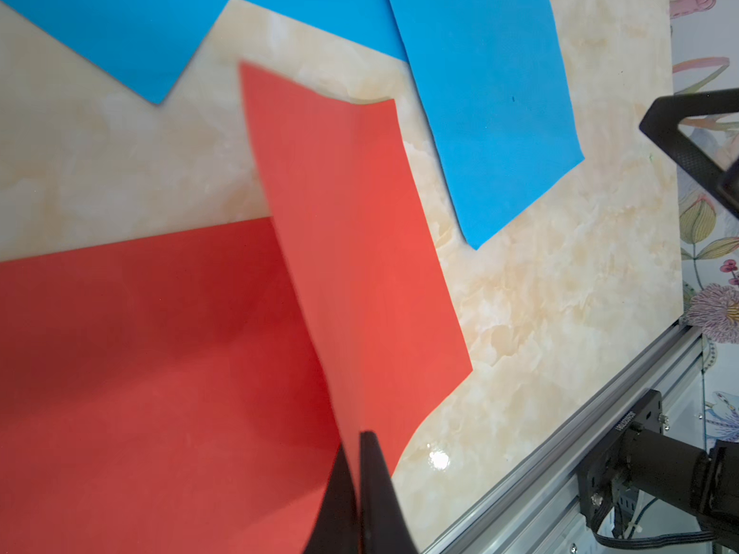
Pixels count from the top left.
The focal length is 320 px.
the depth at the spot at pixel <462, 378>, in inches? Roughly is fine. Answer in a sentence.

The spot at pixel <462, 378> is at a depth of 10 inches.

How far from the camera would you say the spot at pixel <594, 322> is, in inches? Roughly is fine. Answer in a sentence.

The range from the camera to the spot at pixel <594, 322> is 14 inches.

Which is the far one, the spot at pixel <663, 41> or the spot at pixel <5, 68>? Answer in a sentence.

In terms of distance to the camera, between the spot at pixel <663, 41> and the spot at pixel <5, 68> the larger belongs to the spot at pixel <663, 41>.

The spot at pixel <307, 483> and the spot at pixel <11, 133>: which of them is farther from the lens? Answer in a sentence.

Between the spot at pixel <11, 133> and the spot at pixel <307, 483>, the one that lies farther from the camera is the spot at pixel <307, 483>.

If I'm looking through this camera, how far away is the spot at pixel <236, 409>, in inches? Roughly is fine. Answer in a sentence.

Measured from the camera, the spot at pixel <236, 409> is 6 inches away.

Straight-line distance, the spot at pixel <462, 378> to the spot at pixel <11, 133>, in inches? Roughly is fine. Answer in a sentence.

Going straight from the spot at pixel <462, 378> to the spot at pixel <11, 133> covers 11 inches.

